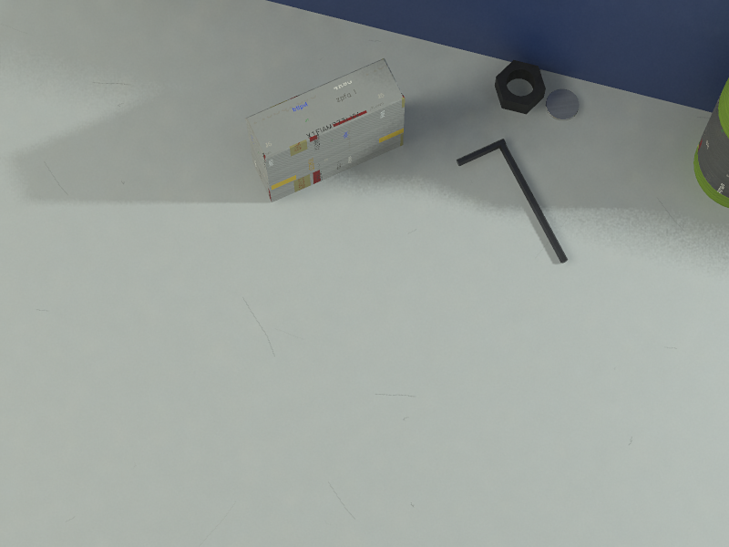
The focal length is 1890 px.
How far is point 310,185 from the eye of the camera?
42.71 inches

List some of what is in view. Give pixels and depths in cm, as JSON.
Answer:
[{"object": "nut", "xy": [524, 74], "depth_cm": 109.8}, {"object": "box", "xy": [327, 129], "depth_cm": 102.0}]

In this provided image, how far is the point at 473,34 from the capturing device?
42.79 inches

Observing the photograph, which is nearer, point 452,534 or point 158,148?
point 452,534

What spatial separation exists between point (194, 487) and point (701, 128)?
35.7 centimetres

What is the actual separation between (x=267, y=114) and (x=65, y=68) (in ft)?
0.505

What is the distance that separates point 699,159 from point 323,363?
0.796 feet

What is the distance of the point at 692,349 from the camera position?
1056 mm

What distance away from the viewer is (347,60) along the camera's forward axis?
1.109m

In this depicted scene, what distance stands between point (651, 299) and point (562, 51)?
150 millimetres

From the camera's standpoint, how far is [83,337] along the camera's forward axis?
1059 millimetres

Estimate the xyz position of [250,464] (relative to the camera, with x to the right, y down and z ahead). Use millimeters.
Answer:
(-63, 105, 1037)

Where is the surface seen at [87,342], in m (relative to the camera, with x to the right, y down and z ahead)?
(-0.155, 0.039, 1.058)

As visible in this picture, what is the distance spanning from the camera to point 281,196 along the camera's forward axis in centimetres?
108.0

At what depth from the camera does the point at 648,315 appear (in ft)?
3.483

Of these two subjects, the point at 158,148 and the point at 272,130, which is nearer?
the point at 272,130

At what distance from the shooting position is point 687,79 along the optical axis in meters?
1.066
